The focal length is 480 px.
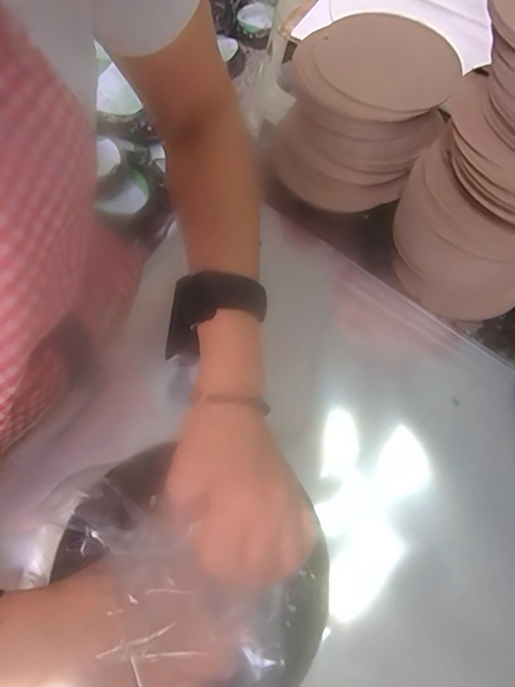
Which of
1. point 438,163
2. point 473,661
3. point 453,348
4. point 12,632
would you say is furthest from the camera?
point 453,348

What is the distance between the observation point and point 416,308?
1.585 feet

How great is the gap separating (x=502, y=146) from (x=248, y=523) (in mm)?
324

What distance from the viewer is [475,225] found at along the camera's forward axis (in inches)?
15.48

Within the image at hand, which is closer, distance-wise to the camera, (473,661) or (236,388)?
(236,388)

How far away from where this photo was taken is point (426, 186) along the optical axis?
0.42 metres

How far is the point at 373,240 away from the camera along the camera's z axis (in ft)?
1.69

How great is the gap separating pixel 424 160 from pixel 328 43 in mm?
150

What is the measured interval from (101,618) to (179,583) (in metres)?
0.04

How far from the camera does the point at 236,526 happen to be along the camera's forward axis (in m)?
0.27

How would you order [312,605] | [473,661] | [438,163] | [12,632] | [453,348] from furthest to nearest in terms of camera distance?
[453,348] → [438,163] → [473,661] → [312,605] → [12,632]

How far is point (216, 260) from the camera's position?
0.35 m

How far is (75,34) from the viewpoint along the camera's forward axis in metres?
0.23

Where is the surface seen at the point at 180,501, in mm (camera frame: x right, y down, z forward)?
(-47, 96, 291)

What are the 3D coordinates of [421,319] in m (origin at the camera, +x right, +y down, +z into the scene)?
(0.164, -0.024, 0.477)

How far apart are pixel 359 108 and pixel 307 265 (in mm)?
155

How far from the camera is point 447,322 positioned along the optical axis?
0.48 metres

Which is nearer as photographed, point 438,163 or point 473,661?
point 473,661

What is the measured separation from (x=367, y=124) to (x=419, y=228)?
105 mm

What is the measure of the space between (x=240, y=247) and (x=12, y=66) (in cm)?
18.1

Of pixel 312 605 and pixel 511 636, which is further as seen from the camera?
pixel 511 636

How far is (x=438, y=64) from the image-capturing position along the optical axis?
44.5 cm

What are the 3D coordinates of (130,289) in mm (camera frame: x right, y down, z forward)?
(-122, -52, 457)
